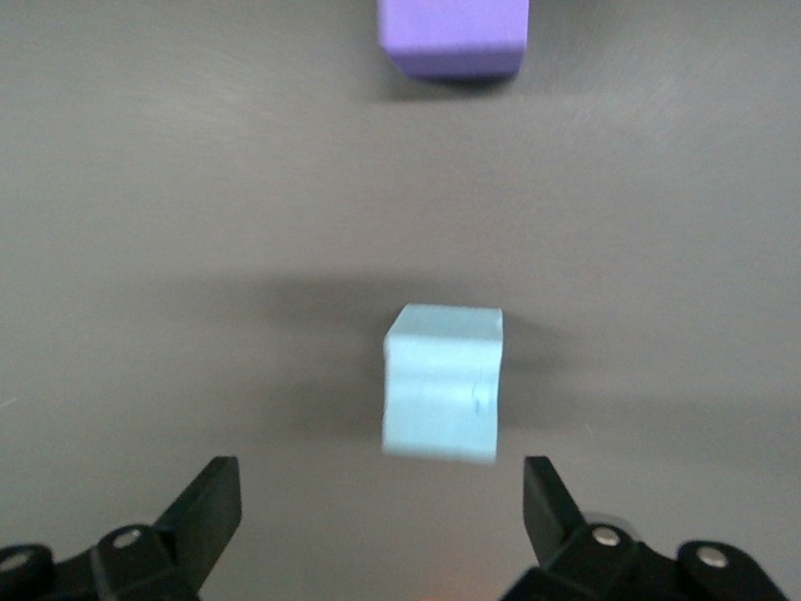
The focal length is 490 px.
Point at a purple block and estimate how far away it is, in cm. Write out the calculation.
Position in the image: (432, 38)
Edges: (379, 39), (526, 39)
Span in pixels = 526 - 379 = 147 px
Physical span ≈ 6.2 cm
Depth = focal length × physical span / span in pixels = 490 × 6.2 / 147 = 20.7 cm
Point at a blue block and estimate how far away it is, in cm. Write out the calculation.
Position in the image: (443, 351)
Edges: (386, 379), (497, 385)
Span in pixels = √((497 - 386)² + (385 - 379)²) = 111 px
Physical span ≈ 5.3 cm
Depth = focal length × physical span / span in pixels = 490 × 5.3 / 111 = 23.4 cm
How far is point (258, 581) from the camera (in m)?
0.374
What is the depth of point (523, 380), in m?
0.298
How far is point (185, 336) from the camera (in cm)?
33.2
